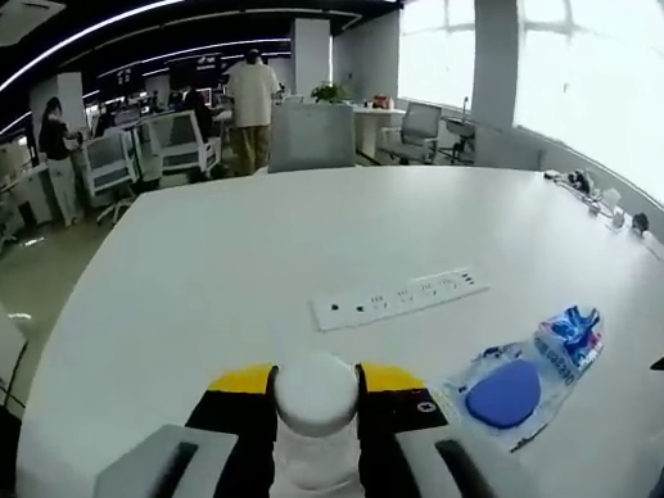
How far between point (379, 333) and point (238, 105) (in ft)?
7.881

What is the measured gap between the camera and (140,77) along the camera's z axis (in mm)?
1989

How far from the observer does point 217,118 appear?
223.3 centimetres

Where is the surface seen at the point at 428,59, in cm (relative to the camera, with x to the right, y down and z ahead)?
(135.7, -257.1, 287.9)

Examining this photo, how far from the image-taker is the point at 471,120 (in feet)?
8.117

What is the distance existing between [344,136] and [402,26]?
137.00 inches

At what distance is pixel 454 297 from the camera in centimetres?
37.7

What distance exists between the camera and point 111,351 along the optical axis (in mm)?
256

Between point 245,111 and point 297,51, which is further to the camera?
point 297,51

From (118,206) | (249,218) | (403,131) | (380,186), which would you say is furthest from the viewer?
(403,131)

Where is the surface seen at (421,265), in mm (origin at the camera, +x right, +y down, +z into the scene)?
(152, 27, 443)

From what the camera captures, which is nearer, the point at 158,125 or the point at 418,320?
the point at 418,320

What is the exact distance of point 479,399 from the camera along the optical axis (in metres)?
0.224

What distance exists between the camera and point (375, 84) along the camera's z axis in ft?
14.026

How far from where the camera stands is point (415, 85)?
3.318 m

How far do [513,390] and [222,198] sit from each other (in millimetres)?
715

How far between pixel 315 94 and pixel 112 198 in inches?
111.51

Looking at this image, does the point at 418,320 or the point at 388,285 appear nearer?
the point at 418,320

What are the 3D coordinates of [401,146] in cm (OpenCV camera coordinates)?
(76.2, -110.3, 274.0)

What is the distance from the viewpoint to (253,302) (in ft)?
1.188

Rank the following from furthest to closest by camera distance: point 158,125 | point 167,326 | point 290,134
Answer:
point 158,125 > point 290,134 > point 167,326

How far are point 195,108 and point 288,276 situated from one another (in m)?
2.262

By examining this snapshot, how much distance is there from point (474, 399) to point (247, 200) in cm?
61.4
